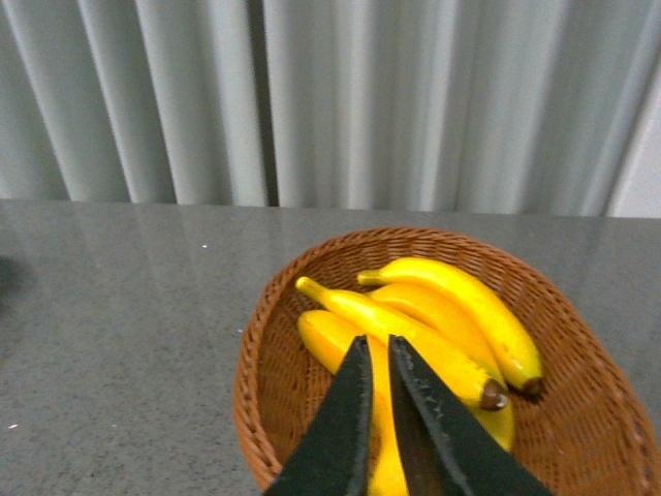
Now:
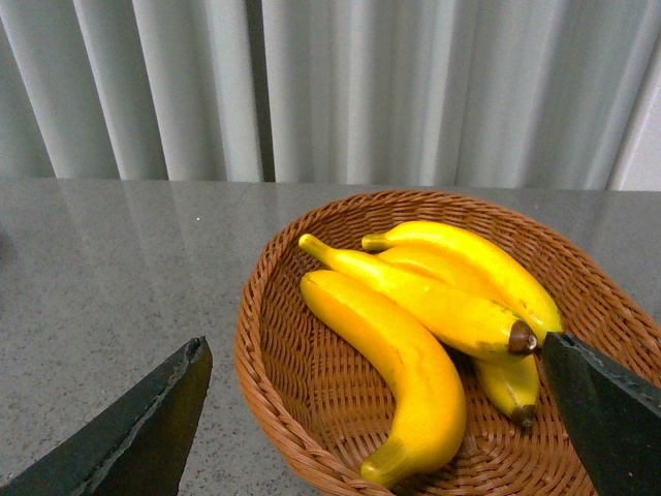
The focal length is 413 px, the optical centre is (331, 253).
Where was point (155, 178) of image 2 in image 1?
[164, 201]
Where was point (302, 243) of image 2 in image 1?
[299, 285]
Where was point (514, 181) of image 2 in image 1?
[513, 205]
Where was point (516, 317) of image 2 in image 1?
[488, 375]
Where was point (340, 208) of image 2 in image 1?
[337, 245]
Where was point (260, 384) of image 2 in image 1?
[255, 434]
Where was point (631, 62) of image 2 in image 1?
[625, 96]
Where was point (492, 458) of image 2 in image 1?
out of view
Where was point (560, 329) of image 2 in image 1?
[538, 373]
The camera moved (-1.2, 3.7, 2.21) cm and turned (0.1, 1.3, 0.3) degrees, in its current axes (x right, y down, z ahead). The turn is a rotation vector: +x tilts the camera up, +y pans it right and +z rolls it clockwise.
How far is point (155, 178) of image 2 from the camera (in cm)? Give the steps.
Same point in image 1: (164, 201)
Lens distortion: small
Corrected for the turn = (164, 201) rotated by (-0.1, -1.3, -0.3) degrees = (153, 202)
Parallax in y = 202 - 178 = 24 px
Pixels from centre = 202 - 253 = -51 px
Depth = (focal length * move down - pixels from centre * move ahead) / parallax = (413 * 3.7 - (-51) * 2.21) / 24 = (1528.1 - (-112.71)) / 24 = 1640.81 / 24 = 68.4 cm
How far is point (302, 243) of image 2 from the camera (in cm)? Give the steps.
Same point in image 1: (299, 285)
Lens distortion: small
Corrected for the turn = (299, 285) rotated by (-0.1, -1.3, -0.3) degrees = (290, 286)
Parallax in y = 286 - 243 = 43 px
Pixels from centre = 286 - 253 = 33 px
Depth = (focal length * move down - pixels from centre * move ahead) / parallax = (413 * 3.7 - 33 * 2.21) / 43 = (1528.1 - 72.93) / 43 = 1455.17 / 43 = 33.8 cm
